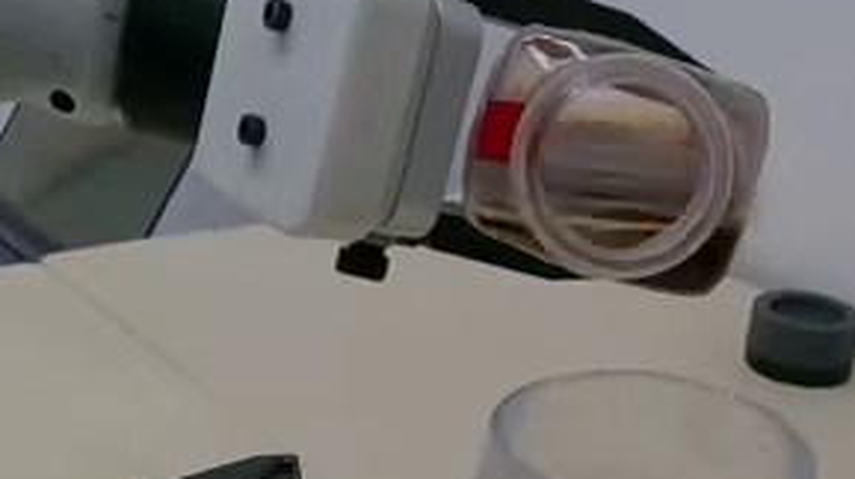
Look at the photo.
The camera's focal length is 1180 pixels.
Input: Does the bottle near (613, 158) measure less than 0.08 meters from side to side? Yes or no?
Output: Yes.
